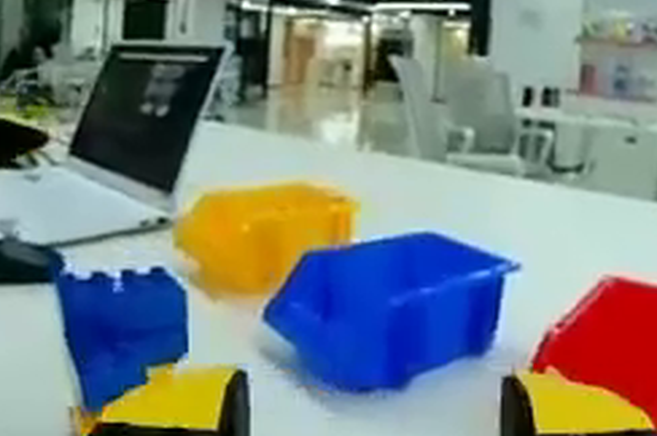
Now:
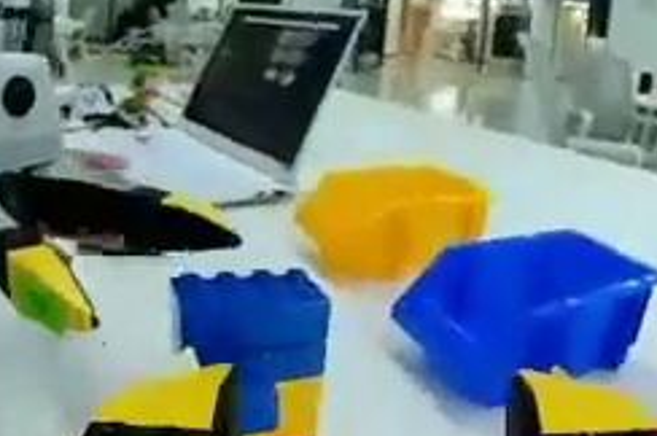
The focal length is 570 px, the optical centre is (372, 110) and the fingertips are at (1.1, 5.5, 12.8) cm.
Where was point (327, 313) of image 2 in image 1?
[184, 299]
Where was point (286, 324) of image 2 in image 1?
[150, 310]
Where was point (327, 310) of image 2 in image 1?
[183, 296]
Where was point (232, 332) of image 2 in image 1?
[106, 320]
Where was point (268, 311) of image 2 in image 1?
[133, 299]
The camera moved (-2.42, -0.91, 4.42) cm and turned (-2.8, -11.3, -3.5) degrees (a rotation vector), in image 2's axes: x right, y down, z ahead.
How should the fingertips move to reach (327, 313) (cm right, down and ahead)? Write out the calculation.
Same point in image 1: (184, 299)
Lens distortion: too large to triangulate
Estimated depth ≈ 22.2 cm
Right of the camera ≈ -1.9 cm
Down from the camera ≈ 8.3 cm
Offset = (right, down, depth) - fingertips = (-1.9, 8.3, 22.2) - (1.1, 5.5, 12.8) = (-3.0, 2.8, 9.4) cm
Would the fingertips close on that exact spot? no
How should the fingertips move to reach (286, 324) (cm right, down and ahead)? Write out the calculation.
Same point in image 1: (150, 310)
Lens distortion: too large to triangulate
Estimated depth ≈ 21.4 cm
Right of the camera ≈ -3.4 cm
Down from the camera ≈ 8.6 cm
Offset = (right, down, depth) - fingertips = (-3.4, 8.6, 21.4) - (1.1, 5.5, 12.8) = (-4.5, 3.1, 8.6) cm
Would the fingertips close on that exact spot? no
